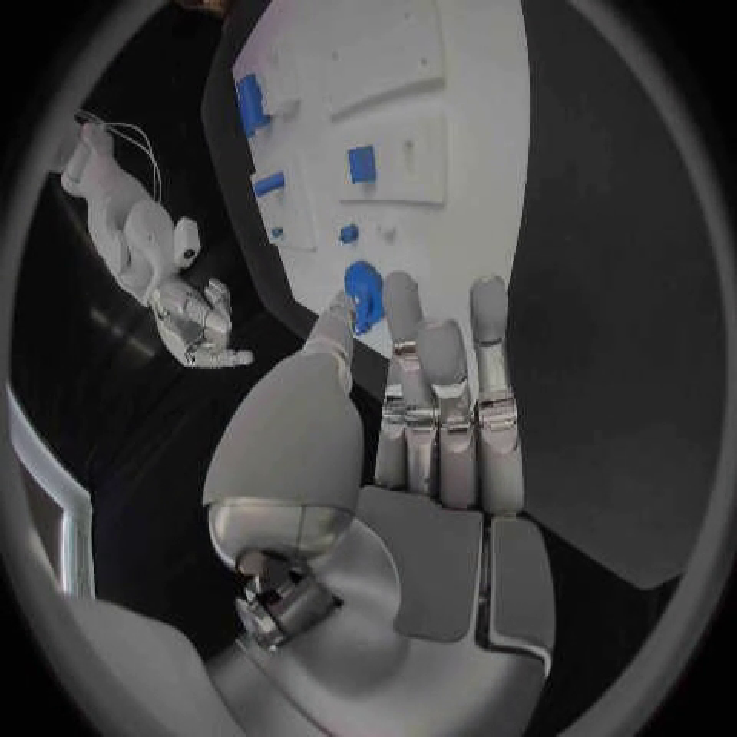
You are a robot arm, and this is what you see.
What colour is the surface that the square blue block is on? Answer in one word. White
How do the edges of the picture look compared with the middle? The edges are darker, with a round, blurry grey rim framing the view.
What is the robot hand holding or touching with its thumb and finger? a blue object
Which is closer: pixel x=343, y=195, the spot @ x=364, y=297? Pixel x=343, y=195
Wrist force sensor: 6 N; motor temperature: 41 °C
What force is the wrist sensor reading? 6 N
